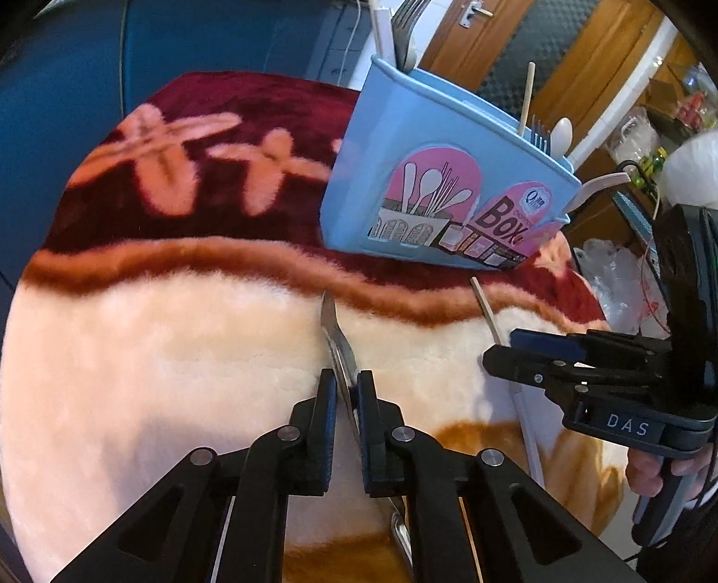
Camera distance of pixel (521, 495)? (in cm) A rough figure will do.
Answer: Estimated at 5 centimetres.
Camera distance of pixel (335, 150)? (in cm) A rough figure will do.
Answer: Estimated at 23 centimetres.
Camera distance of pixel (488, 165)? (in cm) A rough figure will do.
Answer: Estimated at 12 centimetres.
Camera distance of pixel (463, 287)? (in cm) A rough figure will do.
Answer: Estimated at 19 centimetres.
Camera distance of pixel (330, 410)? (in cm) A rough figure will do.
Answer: Estimated at 9 centimetres.
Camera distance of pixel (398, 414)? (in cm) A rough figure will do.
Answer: Estimated at 9 centimetres.
